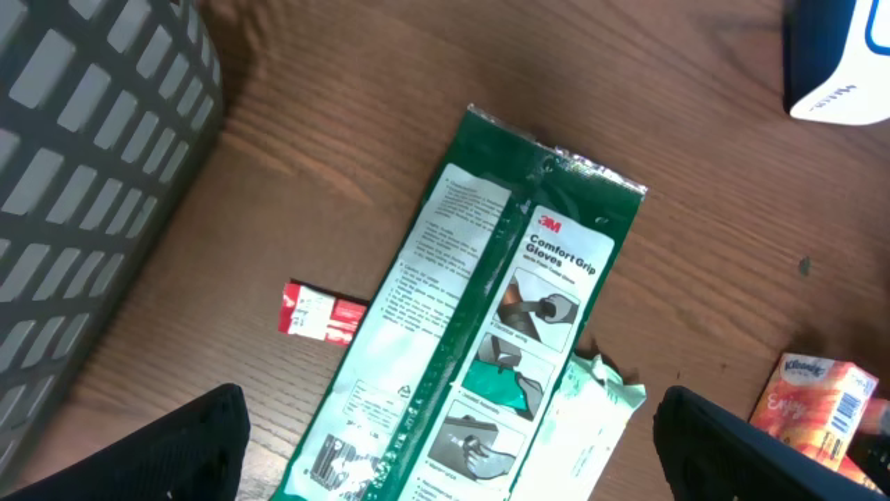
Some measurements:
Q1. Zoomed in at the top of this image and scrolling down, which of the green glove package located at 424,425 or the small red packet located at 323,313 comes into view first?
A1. The small red packet.

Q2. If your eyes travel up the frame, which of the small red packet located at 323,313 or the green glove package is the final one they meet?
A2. The small red packet.

